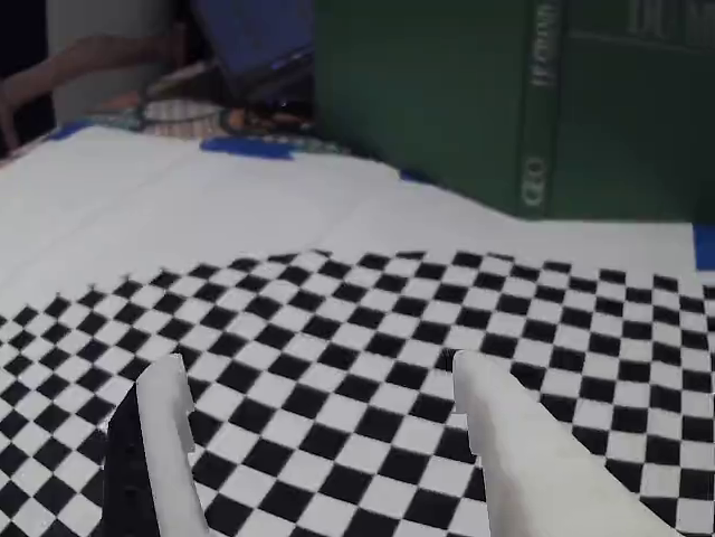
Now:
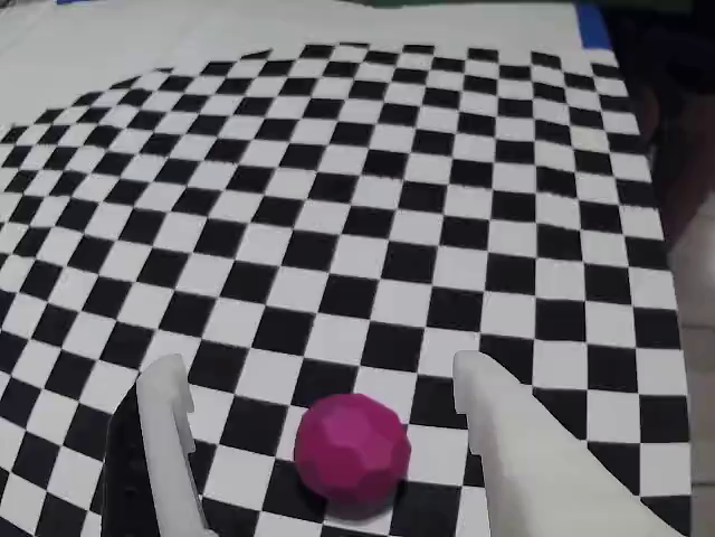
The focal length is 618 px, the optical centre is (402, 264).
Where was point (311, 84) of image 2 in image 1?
[461, 292]
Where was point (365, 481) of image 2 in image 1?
out of view
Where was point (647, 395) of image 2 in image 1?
out of view
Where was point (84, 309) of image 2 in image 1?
[245, 463]
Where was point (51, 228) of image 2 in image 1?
[211, 383]
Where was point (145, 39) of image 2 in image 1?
[298, 216]
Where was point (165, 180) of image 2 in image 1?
[328, 363]
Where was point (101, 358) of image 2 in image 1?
[262, 508]
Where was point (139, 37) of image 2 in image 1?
[291, 211]
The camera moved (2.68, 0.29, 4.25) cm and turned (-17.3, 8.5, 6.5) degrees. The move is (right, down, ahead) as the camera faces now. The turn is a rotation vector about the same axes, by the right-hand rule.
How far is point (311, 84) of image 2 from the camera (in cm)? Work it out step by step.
In image 1: (461, 292)
Lens distortion: too large to triangulate
Depth by eye ~ 32.9 cm
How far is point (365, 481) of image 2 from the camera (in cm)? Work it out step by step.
In image 1: out of view, so can't triangulate
Depth by eye ~ 15.8 cm
